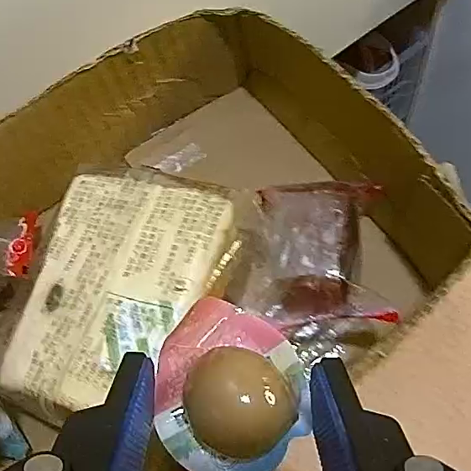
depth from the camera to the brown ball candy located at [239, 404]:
11.1 centimetres
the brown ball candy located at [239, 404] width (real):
2.7 centimetres
